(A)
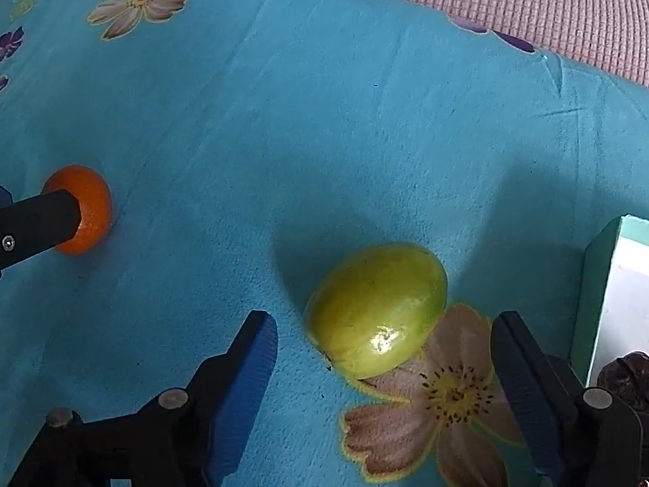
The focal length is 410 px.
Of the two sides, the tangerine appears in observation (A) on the left.
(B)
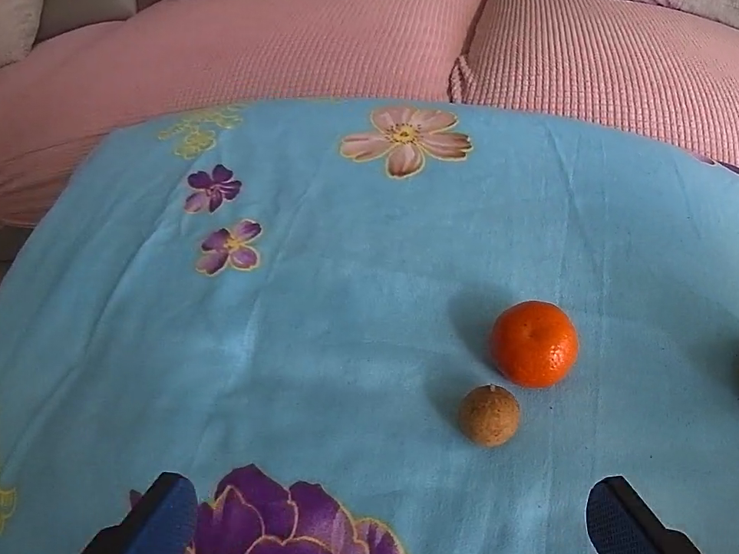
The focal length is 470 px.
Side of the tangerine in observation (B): right.
